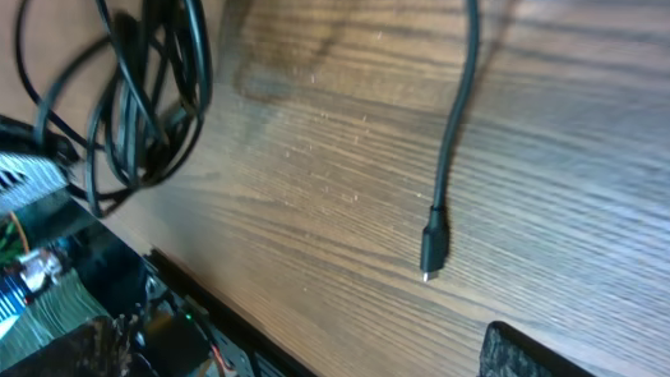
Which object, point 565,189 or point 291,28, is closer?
point 565,189

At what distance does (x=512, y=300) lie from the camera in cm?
19.5

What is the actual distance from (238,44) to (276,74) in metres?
0.033

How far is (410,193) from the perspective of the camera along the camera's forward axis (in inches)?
8.10

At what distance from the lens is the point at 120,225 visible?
2.197 feet

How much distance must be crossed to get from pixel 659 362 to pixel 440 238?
0.300 ft

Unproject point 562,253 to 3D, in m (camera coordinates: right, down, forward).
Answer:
(0.089, 0.026, 0.168)

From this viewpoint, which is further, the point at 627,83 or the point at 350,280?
the point at 350,280

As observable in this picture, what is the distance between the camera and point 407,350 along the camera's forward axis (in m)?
0.274

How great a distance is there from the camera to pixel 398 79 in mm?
179

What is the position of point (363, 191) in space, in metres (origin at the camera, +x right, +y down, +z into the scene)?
(0.015, 0.001, 0.227)

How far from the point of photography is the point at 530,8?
135mm

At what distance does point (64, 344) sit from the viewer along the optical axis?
73 mm

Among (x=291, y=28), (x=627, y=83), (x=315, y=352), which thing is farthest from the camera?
(x=315, y=352)

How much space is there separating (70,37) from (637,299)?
0.516 m

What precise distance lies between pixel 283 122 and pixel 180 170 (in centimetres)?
18.3

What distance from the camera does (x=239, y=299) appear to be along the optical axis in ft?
1.465

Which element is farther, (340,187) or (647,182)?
(340,187)

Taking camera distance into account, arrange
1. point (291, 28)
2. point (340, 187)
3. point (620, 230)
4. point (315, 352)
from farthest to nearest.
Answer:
point (315, 352) > point (340, 187) > point (291, 28) > point (620, 230)

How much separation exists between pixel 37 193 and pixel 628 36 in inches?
8.56

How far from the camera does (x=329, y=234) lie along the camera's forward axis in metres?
0.270

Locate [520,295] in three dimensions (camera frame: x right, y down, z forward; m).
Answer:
(0.083, 0.048, 0.191)

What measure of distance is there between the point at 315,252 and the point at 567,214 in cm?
17.0
